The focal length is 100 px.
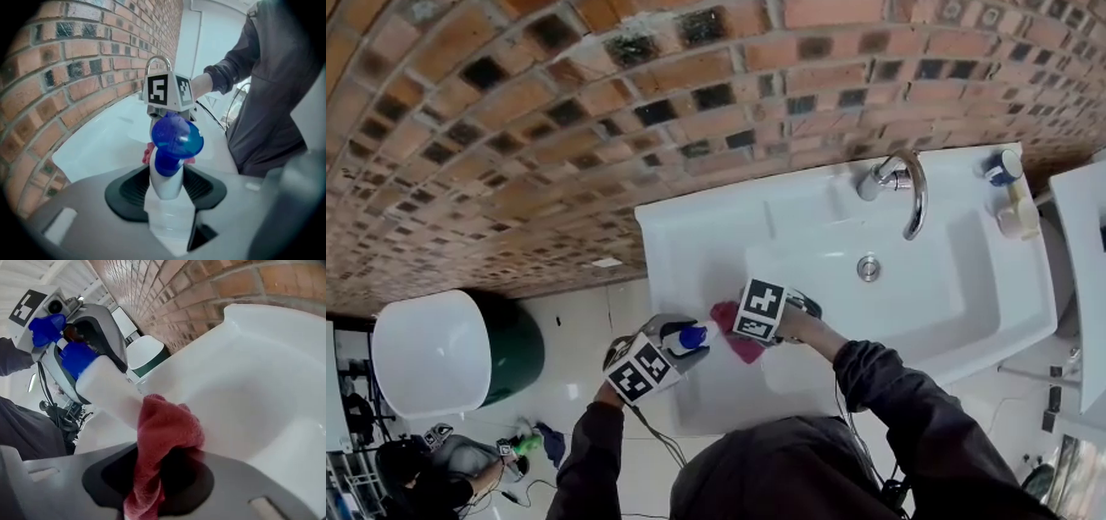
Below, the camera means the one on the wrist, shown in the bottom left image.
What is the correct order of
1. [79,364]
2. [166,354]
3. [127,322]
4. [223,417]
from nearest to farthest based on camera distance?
[79,364] → [223,417] → [166,354] → [127,322]

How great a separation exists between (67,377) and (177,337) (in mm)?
743

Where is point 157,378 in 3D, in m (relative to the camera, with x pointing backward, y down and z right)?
(-0.199, -0.024, -0.011)

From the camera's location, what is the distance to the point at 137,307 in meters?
0.992

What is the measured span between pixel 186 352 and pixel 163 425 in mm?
169

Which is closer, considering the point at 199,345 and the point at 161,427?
the point at 161,427

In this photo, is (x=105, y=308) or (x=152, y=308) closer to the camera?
(x=105, y=308)

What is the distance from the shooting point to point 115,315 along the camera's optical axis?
2.287 metres

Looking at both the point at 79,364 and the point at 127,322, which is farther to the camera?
the point at 127,322

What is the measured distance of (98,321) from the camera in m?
0.080

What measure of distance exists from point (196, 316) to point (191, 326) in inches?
3.52

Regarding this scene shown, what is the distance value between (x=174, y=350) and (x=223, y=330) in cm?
88.8

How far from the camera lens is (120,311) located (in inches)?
88.59

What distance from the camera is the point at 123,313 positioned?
7.560 ft

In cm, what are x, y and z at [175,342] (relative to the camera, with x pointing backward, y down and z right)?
(-79.9, -40.1, 11.4)

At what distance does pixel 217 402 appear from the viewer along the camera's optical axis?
120 millimetres

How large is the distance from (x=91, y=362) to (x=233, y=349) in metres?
0.196

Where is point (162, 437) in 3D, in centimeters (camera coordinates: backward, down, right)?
(-7.1, 3.7, 0.0)

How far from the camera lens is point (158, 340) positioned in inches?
55.72

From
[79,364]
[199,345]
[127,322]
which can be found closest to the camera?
[79,364]

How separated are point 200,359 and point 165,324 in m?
0.688

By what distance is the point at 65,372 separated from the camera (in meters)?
0.071

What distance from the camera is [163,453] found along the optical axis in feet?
0.226
